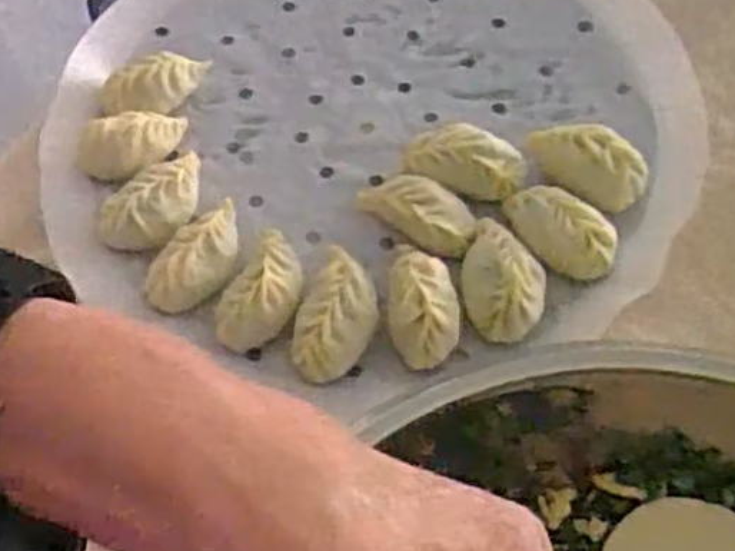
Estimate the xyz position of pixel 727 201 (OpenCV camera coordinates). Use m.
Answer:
(0.153, -0.032, 0.425)

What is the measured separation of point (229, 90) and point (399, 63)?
8.3 centimetres

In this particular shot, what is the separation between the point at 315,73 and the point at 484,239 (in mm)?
131

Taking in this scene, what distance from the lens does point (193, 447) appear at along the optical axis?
18.8cm

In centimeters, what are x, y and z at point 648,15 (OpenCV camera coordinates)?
(13.5, -12.5, 47.3)

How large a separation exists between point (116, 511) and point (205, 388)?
0.030 metres

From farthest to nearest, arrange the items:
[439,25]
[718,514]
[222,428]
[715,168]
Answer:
[439,25]
[715,168]
[718,514]
[222,428]

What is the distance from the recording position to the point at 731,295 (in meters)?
0.403

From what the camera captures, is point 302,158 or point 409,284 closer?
point 409,284

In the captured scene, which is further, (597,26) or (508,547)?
(597,26)

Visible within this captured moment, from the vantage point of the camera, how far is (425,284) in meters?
0.386

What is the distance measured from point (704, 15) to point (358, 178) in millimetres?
194

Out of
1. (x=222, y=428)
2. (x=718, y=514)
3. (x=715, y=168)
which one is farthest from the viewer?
(x=715, y=168)

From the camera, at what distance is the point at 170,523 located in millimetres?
191

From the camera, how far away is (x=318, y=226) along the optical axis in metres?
0.431

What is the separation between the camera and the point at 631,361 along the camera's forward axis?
0.306 meters

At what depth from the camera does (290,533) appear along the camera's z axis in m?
0.183

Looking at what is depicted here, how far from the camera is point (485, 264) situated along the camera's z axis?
39.8 centimetres

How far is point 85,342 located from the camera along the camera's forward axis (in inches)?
7.63

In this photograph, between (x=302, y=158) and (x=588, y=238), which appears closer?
(x=588, y=238)

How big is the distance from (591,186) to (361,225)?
0.098 meters

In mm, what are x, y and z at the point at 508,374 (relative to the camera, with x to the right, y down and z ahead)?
(43, 30, 305)

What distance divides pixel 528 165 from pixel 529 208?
0.021 metres
